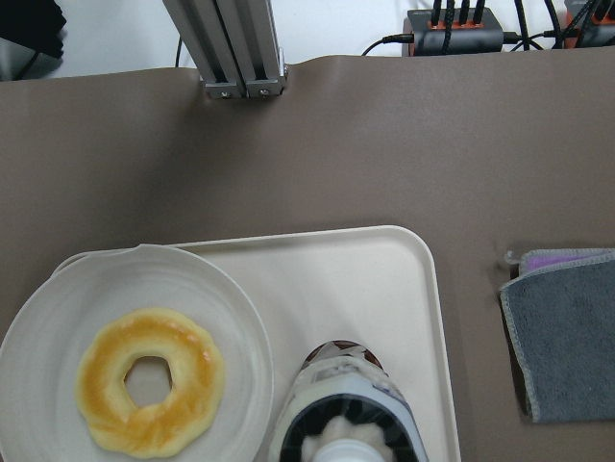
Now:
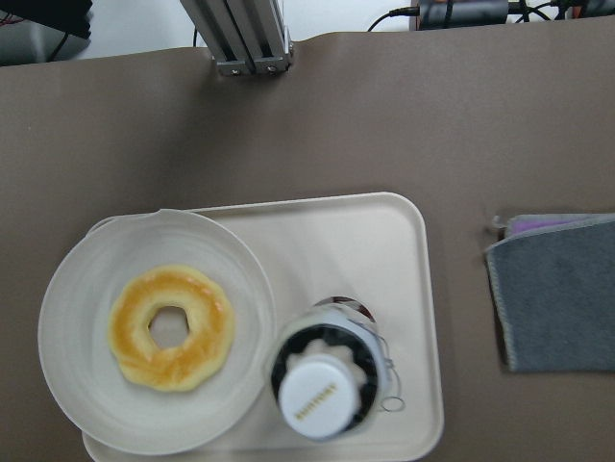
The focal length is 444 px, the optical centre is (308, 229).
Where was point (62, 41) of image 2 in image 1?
[32, 60]
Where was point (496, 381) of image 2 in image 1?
[516, 433]
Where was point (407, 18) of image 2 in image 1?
[400, 45]
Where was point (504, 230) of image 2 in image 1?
[517, 266]
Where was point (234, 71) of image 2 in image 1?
[224, 94]
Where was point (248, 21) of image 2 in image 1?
[244, 39]
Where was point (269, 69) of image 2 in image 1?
[262, 93]
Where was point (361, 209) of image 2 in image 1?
[364, 243]
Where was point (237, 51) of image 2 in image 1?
[229, 72]
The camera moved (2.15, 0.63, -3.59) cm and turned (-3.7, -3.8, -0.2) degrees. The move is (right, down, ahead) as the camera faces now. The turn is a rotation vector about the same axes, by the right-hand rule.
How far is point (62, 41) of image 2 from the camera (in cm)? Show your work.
Same point in image 1: (32, 60)
Lens distortion: small
With the camera's turn undone = (32, 60) rotated by (3.7, 3.8, 0.2) degrees = (65, 33)
Disparity in y = 33 - 41 = -8 px, too small to triangulate
Estimated depth ≈ 53.4 cm
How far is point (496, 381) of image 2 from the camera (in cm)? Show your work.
Same point in image 1: (516, 433)
Lens distortion: small
With the camera's turn undone = (516, 433) rotated by (3.7, 3.8, 0.2) degrees = (546, 406)
Disparity in x = 546 - 496 = 50 px
Pixels from centre = 546 - 308 = 238 px
Depth = (focal length · move right - pixels from centre · move ahead) / disparity = (444 · 2.15 - 238 · (-3.59)) / 50 = (954.6 - (-854.42)) / 50 = 1809.02 / 50 = 36.2 cm
